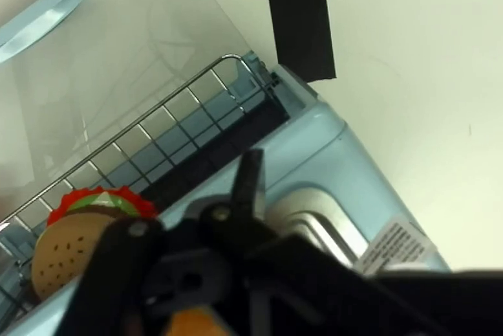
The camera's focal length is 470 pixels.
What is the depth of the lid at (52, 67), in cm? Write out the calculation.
Actual size ≈ 12.2 cm
Edges: (17, 15), (102, 142)
Size in pixels = √((102 - 17)² + (142 - 15)²) = 153 px
Depth = focal length · actual size / size in pixels = 470 · 12.2 / 153 = 37.5 cm
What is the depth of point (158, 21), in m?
0.39
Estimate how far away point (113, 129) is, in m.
0.41
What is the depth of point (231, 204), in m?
0.12
